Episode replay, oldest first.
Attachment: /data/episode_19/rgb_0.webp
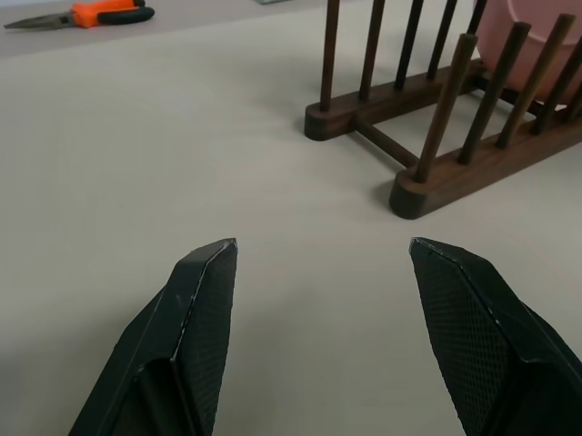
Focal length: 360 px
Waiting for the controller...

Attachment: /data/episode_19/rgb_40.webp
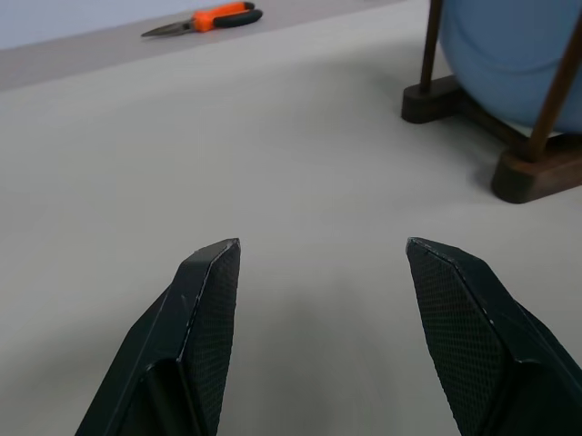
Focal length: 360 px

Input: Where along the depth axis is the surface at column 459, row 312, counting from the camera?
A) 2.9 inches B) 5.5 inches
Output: A)
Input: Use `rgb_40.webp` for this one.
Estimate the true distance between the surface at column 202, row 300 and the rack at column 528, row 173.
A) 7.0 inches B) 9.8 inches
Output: A)
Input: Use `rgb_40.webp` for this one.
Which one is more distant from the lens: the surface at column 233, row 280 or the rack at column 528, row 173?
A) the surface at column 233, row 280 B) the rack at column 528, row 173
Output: B)
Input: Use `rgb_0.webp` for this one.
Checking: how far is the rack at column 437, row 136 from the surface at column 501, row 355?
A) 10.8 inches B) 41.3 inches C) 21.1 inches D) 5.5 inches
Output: D)
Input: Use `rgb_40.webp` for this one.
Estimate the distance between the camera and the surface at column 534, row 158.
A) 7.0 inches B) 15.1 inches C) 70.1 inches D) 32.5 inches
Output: A)
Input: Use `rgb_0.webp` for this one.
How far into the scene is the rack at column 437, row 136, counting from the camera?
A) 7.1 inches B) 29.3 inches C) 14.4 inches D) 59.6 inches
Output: A)
